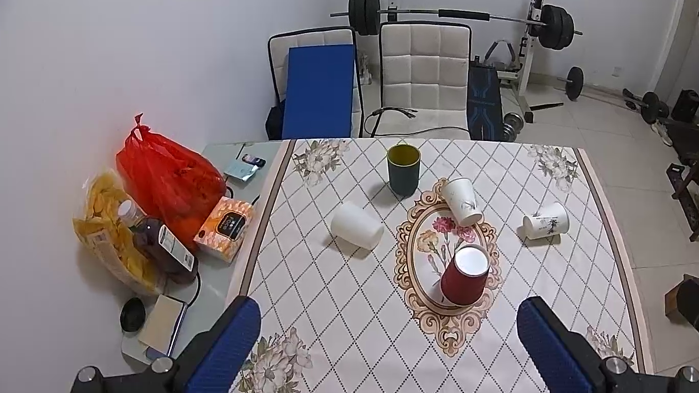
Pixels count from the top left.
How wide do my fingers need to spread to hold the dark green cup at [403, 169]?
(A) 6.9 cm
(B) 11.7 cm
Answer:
A
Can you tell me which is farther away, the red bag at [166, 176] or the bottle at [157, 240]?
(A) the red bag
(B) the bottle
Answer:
A
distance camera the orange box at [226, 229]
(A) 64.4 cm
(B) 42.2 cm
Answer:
A
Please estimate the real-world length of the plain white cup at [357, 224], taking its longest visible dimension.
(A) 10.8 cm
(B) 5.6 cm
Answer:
A
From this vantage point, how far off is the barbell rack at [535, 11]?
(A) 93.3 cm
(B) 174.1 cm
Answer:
B
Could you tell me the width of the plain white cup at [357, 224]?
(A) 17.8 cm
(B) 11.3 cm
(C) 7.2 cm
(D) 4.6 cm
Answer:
C
